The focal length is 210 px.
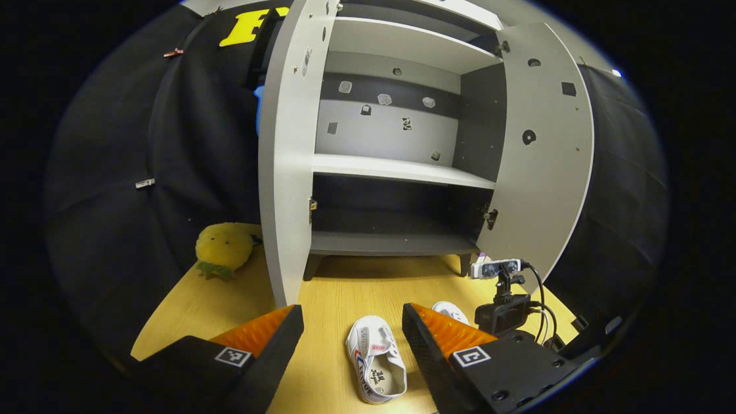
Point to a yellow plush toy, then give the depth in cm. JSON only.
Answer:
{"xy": [223, 248], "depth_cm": 42.6}

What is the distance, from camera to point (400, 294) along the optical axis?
0.480 meters

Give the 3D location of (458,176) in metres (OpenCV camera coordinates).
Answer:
(0.232, -0.089, 0.496)

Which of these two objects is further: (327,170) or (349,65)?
(349,65)

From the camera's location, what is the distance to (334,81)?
563 mm

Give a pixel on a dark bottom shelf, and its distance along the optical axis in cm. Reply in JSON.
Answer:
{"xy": [392, 241], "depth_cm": 51.1}

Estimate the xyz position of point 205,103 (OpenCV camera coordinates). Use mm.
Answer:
(-623, -469, 538)

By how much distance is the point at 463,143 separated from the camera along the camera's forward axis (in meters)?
0.644

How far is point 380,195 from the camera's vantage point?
0.731m

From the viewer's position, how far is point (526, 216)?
361 mm

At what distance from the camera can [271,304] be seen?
0.386 metres

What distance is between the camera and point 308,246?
0.407 meters

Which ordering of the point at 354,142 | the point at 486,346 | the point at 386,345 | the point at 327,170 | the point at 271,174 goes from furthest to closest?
the point at 354,142
the point at 327,170
the point at 386,345
the point at 271,174
the point at 486,346

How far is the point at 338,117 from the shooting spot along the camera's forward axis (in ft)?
2.021

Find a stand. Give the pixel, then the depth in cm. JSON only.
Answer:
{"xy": [503, 286], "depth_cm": 20.7}

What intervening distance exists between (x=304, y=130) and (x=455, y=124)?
2.058 ft

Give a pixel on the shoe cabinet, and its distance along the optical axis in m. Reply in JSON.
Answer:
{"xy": [392, 167], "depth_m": 0.466}

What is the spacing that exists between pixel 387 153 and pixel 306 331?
62.7 cm

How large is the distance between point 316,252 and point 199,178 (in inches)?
25.99

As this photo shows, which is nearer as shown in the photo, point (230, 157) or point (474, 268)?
point (474, 268)

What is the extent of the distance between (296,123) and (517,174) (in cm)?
46.9
